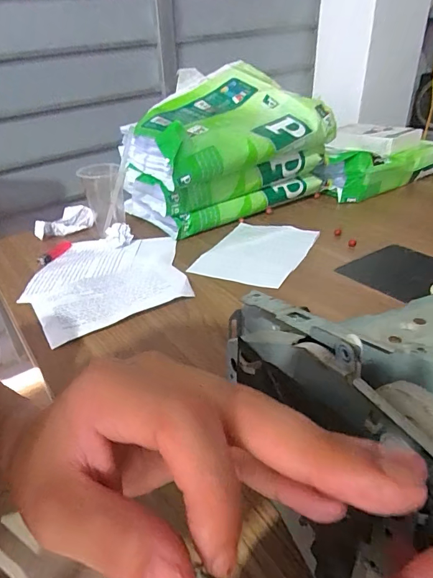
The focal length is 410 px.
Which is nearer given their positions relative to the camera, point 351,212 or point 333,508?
point 333,508

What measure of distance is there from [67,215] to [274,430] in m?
0.757

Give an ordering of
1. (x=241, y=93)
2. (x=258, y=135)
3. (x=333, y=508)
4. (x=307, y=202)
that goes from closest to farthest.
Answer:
(x=333, y=508)
(x=258, y=135)
(x=241, y=93)
(x=307, y=202)

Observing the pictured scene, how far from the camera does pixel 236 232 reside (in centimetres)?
74.5

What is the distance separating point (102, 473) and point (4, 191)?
1.254 metres

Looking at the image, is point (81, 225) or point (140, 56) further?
point (140, 56)

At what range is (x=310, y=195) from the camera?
0.874 meters

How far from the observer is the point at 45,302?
0.555 meters

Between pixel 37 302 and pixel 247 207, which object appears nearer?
pixel 37 302

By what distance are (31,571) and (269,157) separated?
1066 millimetres

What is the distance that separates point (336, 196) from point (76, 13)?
923 mm

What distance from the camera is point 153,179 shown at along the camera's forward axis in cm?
69.4

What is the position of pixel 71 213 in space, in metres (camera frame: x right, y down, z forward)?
(-0.285, -0.146, 0.785)

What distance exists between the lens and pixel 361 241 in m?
0.672

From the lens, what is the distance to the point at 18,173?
121.2cm

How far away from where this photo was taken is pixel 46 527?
12.3 centimetres

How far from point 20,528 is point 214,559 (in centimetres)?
116.6

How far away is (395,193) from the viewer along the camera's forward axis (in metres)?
0.888

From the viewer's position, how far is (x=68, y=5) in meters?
1.161

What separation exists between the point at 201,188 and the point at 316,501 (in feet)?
2.028

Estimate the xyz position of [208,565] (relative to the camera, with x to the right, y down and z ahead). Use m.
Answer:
(-0.002, 0.072, 0.101)

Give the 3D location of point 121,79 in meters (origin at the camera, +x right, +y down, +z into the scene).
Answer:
(-0.303, -0.647, 1.293)

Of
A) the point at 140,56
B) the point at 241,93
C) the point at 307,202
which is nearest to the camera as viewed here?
the point at 241,93
